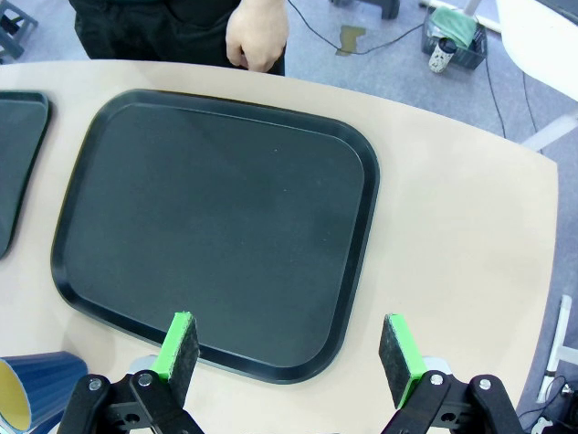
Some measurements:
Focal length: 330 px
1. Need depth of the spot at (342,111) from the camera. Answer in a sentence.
The spot at (342,111) sits 34.6 cm from the camera.
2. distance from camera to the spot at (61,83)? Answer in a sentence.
The estimated depth of the spot at (61,83) from the camera is 38.4 cm.
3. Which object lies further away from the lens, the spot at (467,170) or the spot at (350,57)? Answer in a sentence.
In this photo, of the spot at (467,170) and the spot at (350,57), the more distant one is the spot at (350,57).
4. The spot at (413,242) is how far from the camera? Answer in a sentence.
The camera sees the spot at (413,242) at a depth of 31.8 cm.
